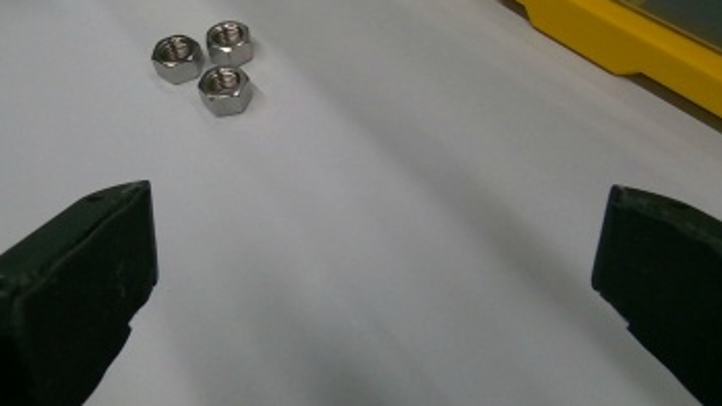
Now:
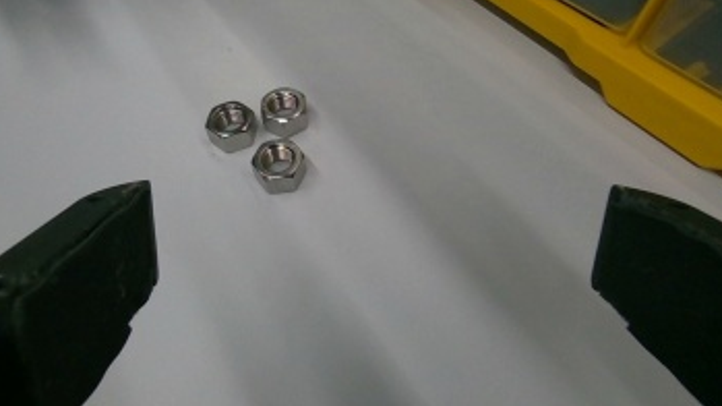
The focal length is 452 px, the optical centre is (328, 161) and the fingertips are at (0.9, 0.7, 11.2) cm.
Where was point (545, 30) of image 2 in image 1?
out of view
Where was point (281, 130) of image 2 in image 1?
[227, 60]
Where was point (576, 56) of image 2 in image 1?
out of view
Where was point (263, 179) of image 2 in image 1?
[210, 101]
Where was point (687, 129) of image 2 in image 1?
[603, 40]
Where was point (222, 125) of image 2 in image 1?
[168, 57]
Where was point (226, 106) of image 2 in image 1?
[172, 40]
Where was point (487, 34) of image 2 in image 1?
out of view
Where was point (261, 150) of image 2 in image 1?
[207, 75]
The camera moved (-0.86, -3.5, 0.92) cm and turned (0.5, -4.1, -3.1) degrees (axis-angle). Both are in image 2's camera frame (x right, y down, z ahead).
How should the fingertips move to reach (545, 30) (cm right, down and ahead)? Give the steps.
In image 1: out of view, so can't triangulate
Depth by eye ≈ 23.9 cm
Right of the camera = (x - centre x) * depth / focal length = (545 - 328) * 23.9 / 452 = 11.5 cm
Down from the camera = (y - centre y) * depth / focal length = (30 - 161) * 23.9 / 452 = -6.9 cm
From the fingertips = (right, down, depth) - fingertips = (11.5, -6.9, 23.9) - (0.9, 0.7, 11.2) = (10.6, -7.6, 12.7) cm
Between the fingers? no
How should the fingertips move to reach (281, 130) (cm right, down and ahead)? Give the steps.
In image 1: (227, 60)
Lens distortion: small
Without the rotation = (227, 60) rotated by (-0.5, 4.1, 3.1) degrees = (266, 61)
Disparity in y = 61 - 130 = -69 px
Pixels from centre = 61 - 161 = -100 px
Depth = (focal length * move down - pixels from centre * move ahead) / disparity = (452 * (-3.5) - (-100) * 0.92) / (-69) = (-1582 - (-92)) / (-69) = -1490 / (-69) = 21.6 cm
Right of the camera = (x - centre x) * depth / focal length = (281 - 328) * 21.6 / 452 = -2.2 cm
Down from the camera = (y - centre y) * depth / focal length = (130 - 161) * 21.6 / 452 = -1.5 cm
From the fingertips = (right, down, depth) - fingertips = (-2.2, -1.5, 21.6) - (0.9, 0.7, 11.2) = (-3.1, -2.2, 10.4) cm
Between the fingers? no
